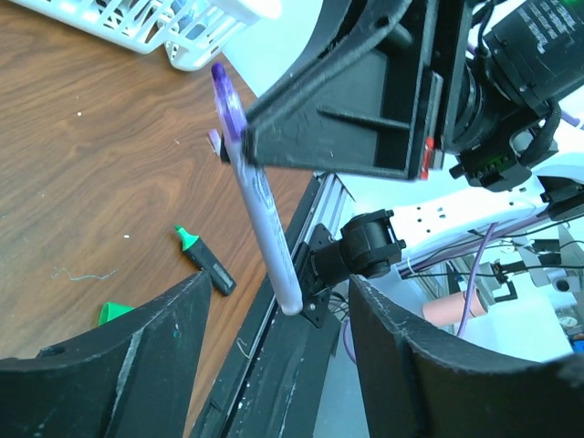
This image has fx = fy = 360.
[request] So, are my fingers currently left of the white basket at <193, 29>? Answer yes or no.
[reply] no
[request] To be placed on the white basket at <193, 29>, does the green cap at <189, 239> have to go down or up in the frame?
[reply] up
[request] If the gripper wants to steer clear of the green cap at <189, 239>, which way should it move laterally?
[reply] right
